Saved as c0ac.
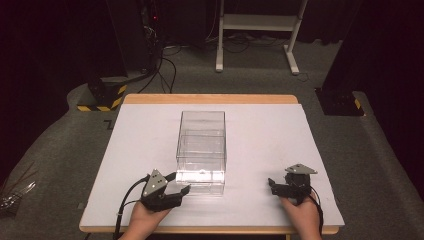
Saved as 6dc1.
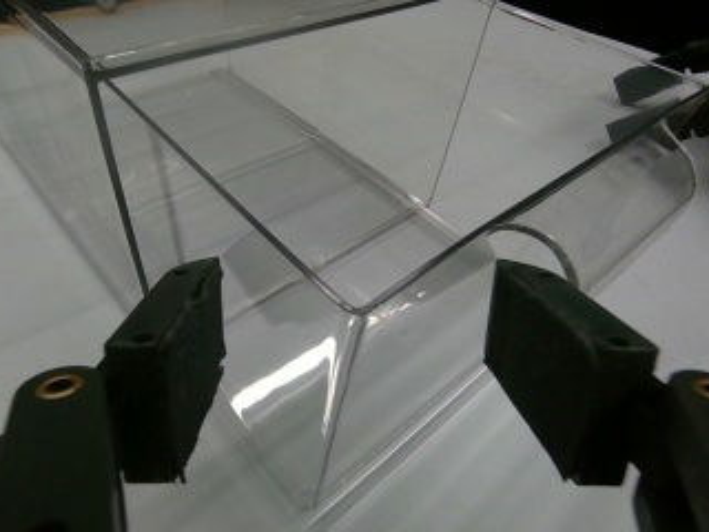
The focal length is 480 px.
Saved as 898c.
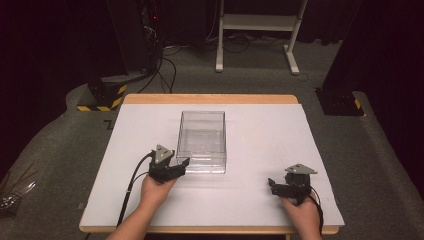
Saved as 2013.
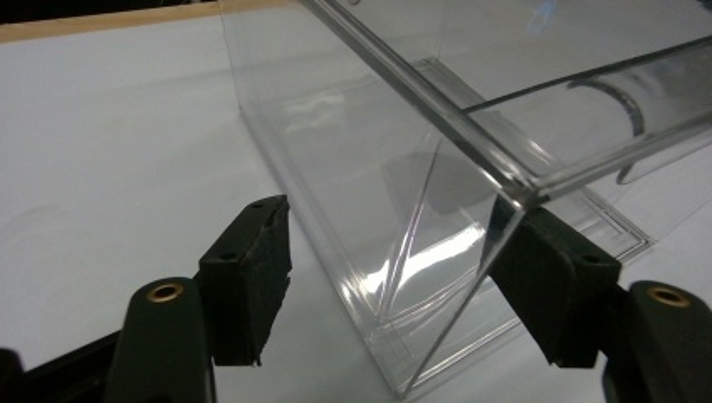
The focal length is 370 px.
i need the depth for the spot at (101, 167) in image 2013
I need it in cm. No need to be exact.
Relative to the camera, the spot at (101, 167) in image 2013 sits at a depth of 19 cm.
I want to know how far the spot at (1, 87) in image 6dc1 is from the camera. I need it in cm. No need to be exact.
The spot at (1, 87) in image 6dc1 sits 18 cm from the camera.
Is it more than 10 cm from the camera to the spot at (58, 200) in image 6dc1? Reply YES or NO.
YES
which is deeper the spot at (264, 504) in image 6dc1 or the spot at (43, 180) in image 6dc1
Of the pair the spot at (264, 504) in image 6dc1 and the spot at (43, 180) in image 6dc1, the one farther out is the spot at (43, 180) in image 6dc1.
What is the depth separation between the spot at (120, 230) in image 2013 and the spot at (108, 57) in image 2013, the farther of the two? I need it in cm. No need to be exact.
The spot at (108, 57) in image 2013 is more remote from the camera than the spot at (120, 230) in image 2013 by 9 cm.
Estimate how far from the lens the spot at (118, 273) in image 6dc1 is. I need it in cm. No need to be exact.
The depth of the spot at (118, 273) in image 6dc1 is 19 cm.
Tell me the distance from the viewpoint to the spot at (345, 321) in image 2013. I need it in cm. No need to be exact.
The distance from the camera to the spot at (345, 321) in image 2013 is 15 cm.
